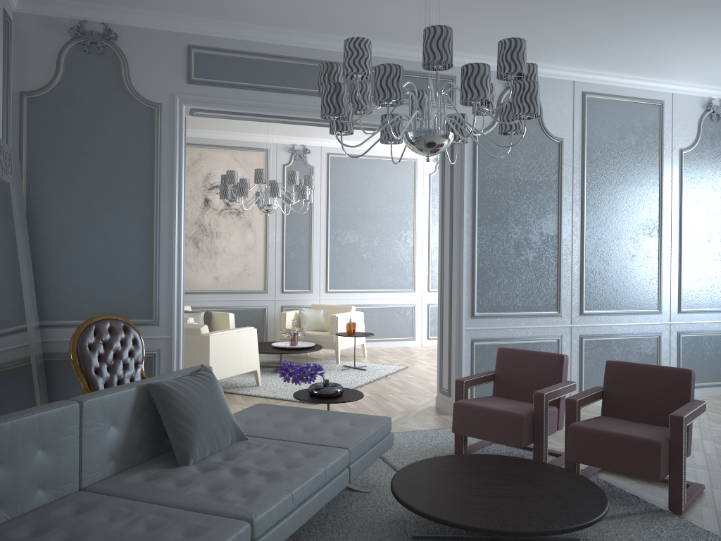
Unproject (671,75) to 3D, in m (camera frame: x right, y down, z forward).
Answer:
(2.58, -1.53, 5.19)

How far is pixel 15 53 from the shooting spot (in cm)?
379

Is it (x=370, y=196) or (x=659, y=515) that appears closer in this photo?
(x=659, y=515)

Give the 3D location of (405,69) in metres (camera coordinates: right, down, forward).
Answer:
(0.34, -1.41, 4.62)

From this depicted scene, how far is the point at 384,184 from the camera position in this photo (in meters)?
8.46

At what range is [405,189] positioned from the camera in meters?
8.57

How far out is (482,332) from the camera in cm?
483

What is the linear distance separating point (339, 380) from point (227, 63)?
318 centimetres

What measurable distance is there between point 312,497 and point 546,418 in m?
1.61

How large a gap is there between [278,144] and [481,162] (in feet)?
12.5

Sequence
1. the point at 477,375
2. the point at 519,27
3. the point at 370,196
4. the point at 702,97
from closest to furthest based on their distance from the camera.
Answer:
the point at 477,375
the point at 519,27
the point at 702,97
the point at 370,196

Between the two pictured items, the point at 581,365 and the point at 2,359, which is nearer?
the point at 2,359

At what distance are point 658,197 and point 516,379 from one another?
2531 mm

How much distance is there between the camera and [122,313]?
3.99 metres

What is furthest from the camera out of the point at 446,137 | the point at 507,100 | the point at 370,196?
the point at 370,196

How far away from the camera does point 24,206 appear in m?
3.80

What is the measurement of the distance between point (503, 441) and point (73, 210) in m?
2.92

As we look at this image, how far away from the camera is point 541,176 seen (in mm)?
5001

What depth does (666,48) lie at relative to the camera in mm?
4544

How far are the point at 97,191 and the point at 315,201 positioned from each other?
436 cm

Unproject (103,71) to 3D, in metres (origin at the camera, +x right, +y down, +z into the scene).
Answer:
(-1.62, -1.19, 3.95)

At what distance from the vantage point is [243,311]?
785 centimetres

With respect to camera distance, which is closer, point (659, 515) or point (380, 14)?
point (659, 515)
